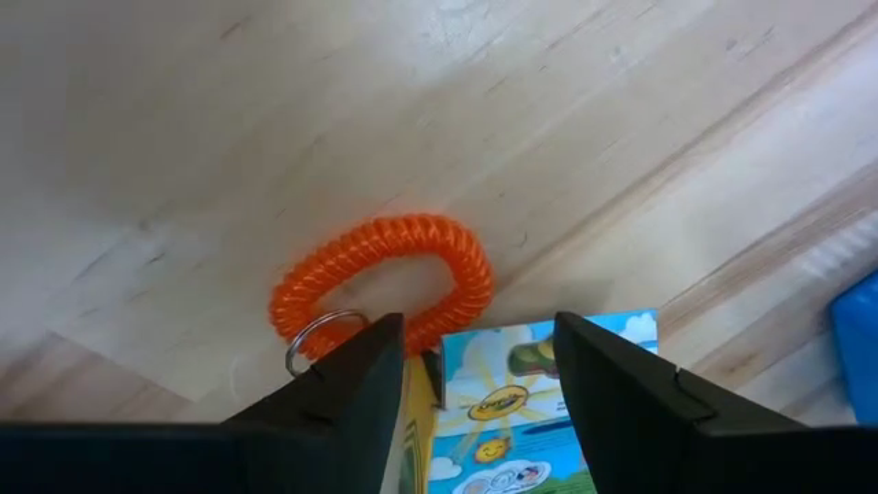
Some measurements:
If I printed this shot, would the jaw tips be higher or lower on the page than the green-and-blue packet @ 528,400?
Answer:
higher
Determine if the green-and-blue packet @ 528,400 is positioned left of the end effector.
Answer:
nope
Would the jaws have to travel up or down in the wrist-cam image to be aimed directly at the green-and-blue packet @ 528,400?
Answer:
down
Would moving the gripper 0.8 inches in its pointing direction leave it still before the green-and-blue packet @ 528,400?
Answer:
nope
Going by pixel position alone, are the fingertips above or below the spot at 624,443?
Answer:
above
